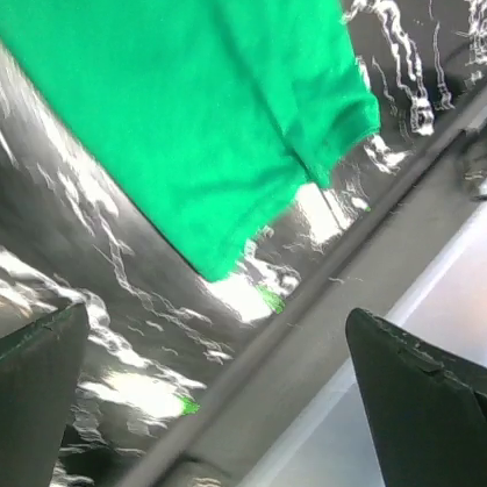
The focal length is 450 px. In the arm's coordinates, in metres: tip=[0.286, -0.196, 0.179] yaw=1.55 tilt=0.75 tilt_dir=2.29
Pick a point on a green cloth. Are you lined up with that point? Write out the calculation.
Green cloth: pixel (214, 91)
Spot straight below the gripper: (64, 202)
Gap right in the image ≈ 0.105 m
Gap up in the image ≈ 0.063 m
Image right, in the arm's axes = (cos(yaw), sin(yaw)) = (cos(1.55), sin(1.55)) = (0.021, 1.000)
Image up, in the arm's axes = (-sin(yaw), cos(yaw)) = (-1.000, 0.021)
Move = gap right * image right + gap up * image up = 0.105 * (0.021, 1.000) + 0.063 * (-1.000, 0.021) = (-0.061, 0.106) m
Goal = tip + move = (0.286, -0.196) + (-0.061, 0.106) = (0.225, -0.090) m
Length of the move = sqrt((-0.061)^2 + 0.106^2) = 0.122 m
Lined up (within 0.02 m)? 0.122 >= 0.02, so no
